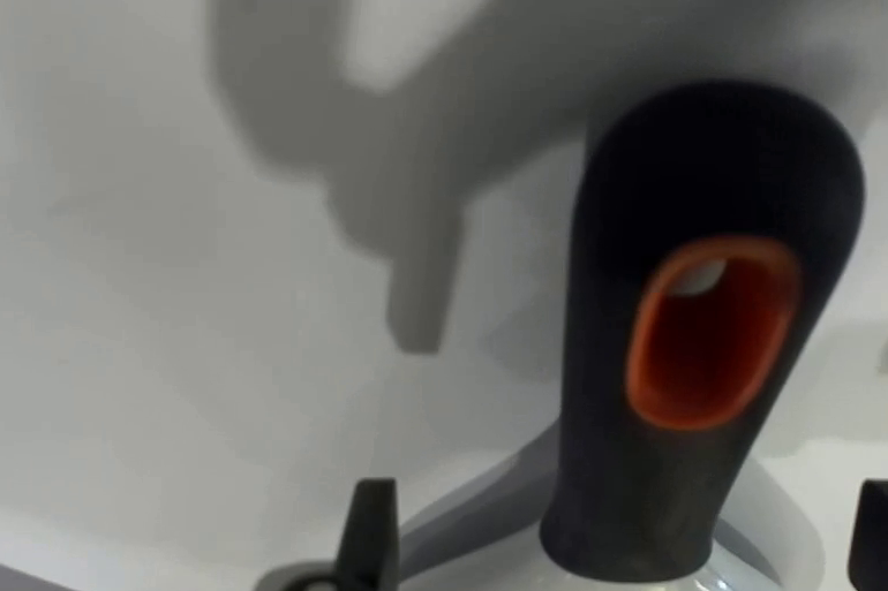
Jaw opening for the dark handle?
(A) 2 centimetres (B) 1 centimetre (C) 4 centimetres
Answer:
C
